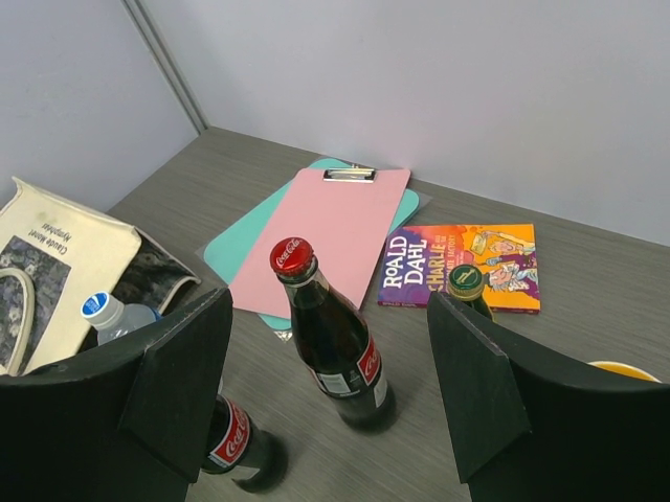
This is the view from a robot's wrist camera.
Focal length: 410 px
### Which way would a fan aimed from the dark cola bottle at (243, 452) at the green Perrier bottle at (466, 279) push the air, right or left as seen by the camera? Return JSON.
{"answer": "right"}

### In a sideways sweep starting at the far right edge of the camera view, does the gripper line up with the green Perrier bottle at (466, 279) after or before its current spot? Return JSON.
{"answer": "before"}

